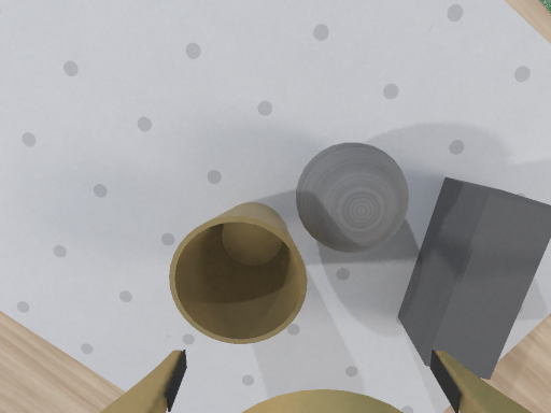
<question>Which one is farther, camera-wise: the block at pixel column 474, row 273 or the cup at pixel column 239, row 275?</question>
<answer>I'd go with the cup.</answer>
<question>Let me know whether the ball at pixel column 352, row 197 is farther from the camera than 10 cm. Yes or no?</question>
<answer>Yes.</answer>
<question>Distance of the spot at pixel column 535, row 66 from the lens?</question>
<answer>Somewhere near 22.8 cm.</answer>
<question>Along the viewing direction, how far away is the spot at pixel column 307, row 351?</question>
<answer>Estimated at 28.0 cm.</answer>
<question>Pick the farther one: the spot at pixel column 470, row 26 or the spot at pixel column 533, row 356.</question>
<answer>The spot at pixel column 533, row 356 is the farther one.</answer>
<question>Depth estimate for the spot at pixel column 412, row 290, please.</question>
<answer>About 25.4 cm from the camera.</answer>
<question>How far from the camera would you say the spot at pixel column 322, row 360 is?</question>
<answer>Depth: 28.2 cm.</answer>
